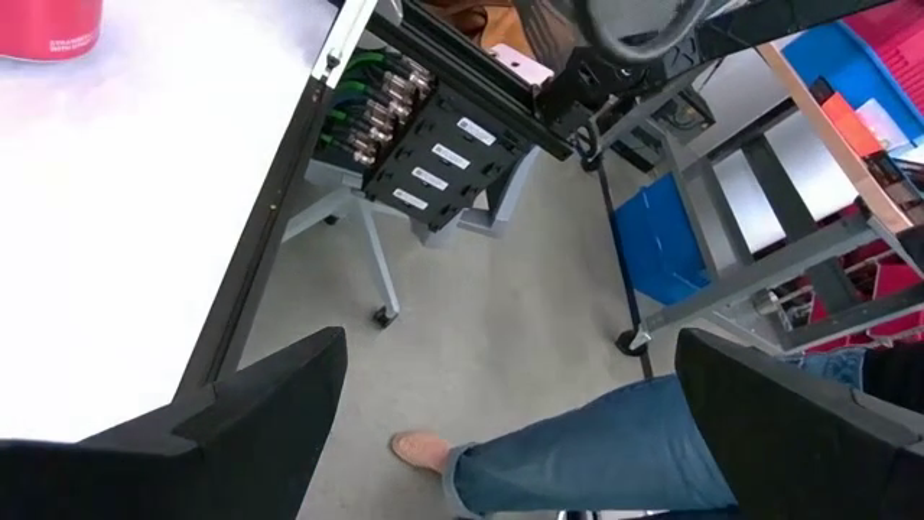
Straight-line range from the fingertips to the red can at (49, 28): 26 cm.
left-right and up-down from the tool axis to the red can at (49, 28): 20 cm left, 8 cm up.
